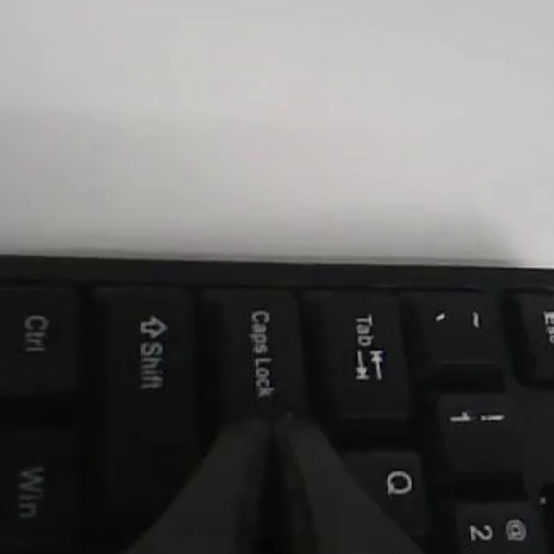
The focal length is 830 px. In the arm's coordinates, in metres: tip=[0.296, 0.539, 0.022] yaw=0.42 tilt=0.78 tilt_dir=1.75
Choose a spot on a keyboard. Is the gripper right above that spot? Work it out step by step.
Keyboard: pixel (41, 398)
Going straight down, the gripper lands at: (225, 541)
Gap right in the image ≈ -0.033 m
Gap up in the image ≈ 0.018 m
Image right, in the arm's axes = (cos(yaw), sin(yaw)) = (cos(0.42), sin(0.42)) = (0.913, 0.408)
Image up, in the arm's axes = (-sin(yaw), cos(yaw)) = (-0.408, 0.913)
Move = gap right × image right + gap up × image up = -0.033 × (0.913, 0.408) + 0.018 × (-0.408, 0.913) = (-0.037, 0.003) m
Target = tip + move = (0.296, 0.539) + (-0.037, 0.003) = (0.259, 0.542) m
Length of the move = √((-0.037)² + 0.003²) = 0.037 m
Lined up (within 0.02 m)? 0.037 ≥ 0.02, so no
